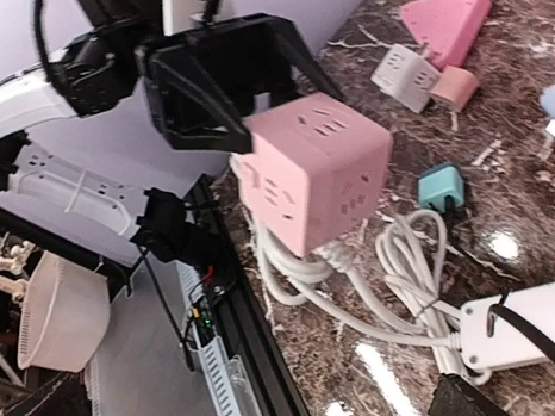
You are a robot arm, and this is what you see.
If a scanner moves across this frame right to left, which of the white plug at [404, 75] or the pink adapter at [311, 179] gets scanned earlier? the white plug
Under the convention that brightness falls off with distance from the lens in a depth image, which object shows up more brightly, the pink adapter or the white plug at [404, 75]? the pink adapter
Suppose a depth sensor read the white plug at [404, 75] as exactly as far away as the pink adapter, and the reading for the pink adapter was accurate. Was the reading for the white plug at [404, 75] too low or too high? too low
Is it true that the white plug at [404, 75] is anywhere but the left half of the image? yes
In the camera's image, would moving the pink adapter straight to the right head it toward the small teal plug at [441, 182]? yes
